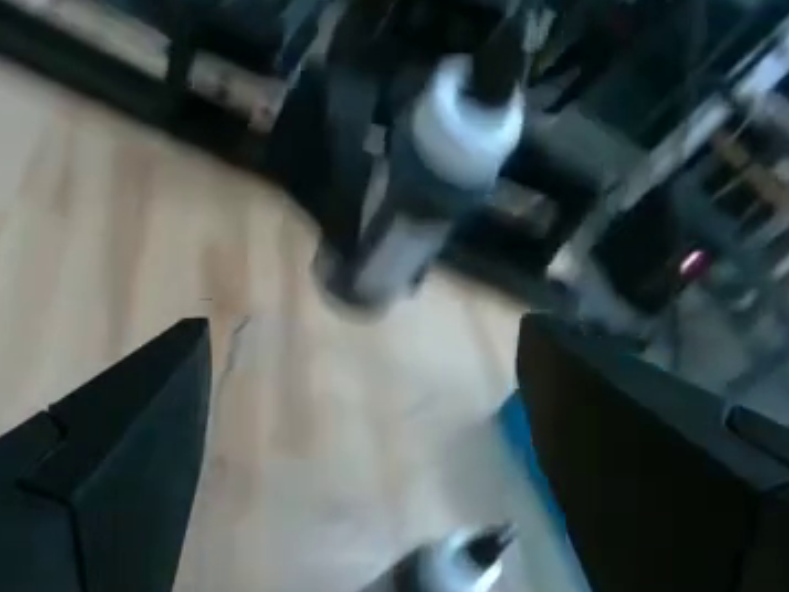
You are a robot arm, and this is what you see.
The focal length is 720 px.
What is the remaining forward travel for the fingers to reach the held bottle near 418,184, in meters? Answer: About 0.097m
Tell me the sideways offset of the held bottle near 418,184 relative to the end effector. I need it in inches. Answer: 0.7in to the right
